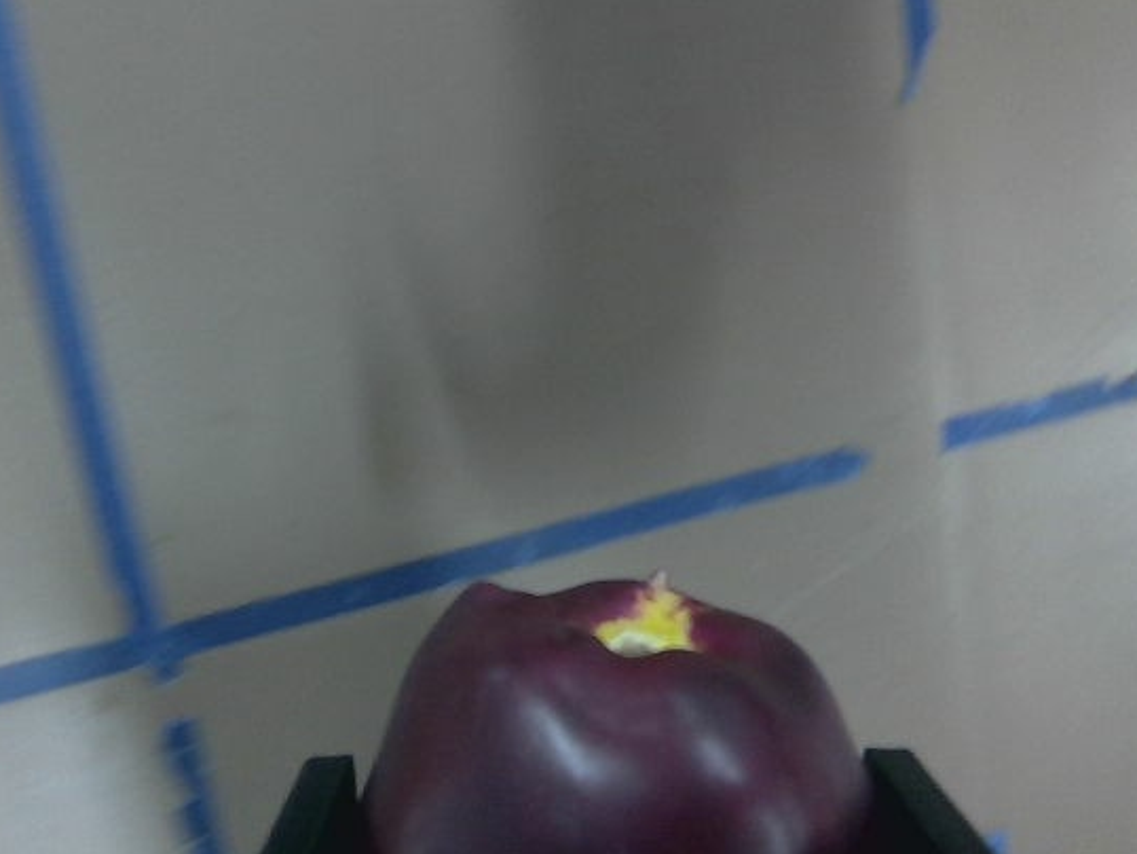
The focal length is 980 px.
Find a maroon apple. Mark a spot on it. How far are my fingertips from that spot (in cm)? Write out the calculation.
Where the fingertips would meet: at (603, 786), depth ≈ 16.0 cm
Maroon apple: at (613, 759), depth ≈ 12.6 cm
Forward = object depth − fingertip depth = 12.6 − 16.0 = -3.4 cm
Right of the fingertips ≈ -0.1 cm
Down from the fingertips ≈ -1.6 cm
Distance = √(forward² + right² + down²) = √((-3.4)² + (-0.1)² + (-1.6)²) = 3.8 cm
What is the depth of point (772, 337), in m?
0.286
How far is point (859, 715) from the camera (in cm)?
31.1
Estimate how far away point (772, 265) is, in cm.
28.2
